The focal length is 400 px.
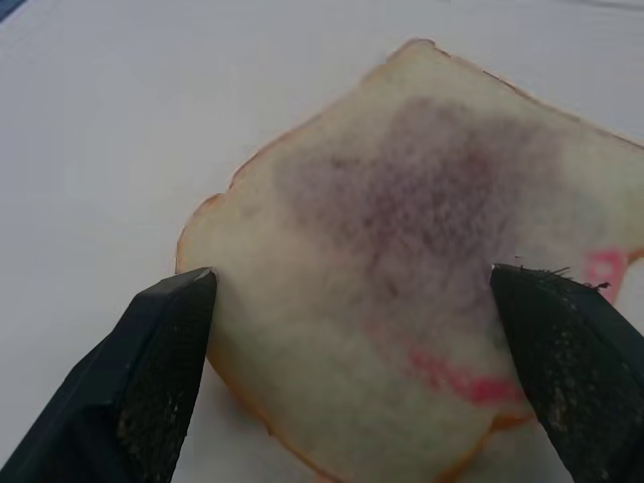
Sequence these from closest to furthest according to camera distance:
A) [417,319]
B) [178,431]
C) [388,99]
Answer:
[178,431]
[417,319]
[388,99]

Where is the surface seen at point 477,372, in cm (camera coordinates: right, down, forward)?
(3.5, 2.8, 8.9)

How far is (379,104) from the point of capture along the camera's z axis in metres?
0.118

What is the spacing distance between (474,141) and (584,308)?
2.32 inches

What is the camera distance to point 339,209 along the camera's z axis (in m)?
0.106

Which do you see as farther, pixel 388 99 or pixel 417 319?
pixel 388 99

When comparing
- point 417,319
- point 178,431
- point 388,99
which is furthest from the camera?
point 388,99

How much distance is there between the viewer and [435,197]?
0.348 feet

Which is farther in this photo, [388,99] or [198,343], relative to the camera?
[388,99]

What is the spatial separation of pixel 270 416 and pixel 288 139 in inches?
3.31

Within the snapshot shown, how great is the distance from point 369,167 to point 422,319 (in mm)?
43

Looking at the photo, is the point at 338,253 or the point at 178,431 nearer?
the point at 178,431

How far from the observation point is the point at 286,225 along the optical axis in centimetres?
10.4

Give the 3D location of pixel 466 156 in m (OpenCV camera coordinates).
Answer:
(0.041, -0.025, 0.110)

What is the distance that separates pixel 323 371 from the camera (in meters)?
0.091

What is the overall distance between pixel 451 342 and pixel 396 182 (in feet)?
0.144

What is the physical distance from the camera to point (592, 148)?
116mm

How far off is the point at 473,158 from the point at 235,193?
0.220ft

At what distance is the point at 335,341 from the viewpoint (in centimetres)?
9.3

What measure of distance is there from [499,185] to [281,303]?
66 millimetres

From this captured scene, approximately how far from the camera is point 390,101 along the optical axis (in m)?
0.118

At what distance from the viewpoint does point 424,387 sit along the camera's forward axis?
8.8 centimetres

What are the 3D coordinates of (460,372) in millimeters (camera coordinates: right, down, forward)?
(32, 29, 89)
